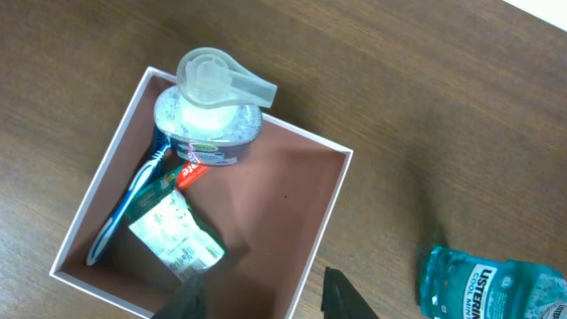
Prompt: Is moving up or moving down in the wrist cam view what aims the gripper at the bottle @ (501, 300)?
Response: down

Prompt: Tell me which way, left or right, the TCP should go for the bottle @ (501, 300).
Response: right

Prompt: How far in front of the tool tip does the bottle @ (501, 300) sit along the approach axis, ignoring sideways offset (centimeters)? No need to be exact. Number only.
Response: 11

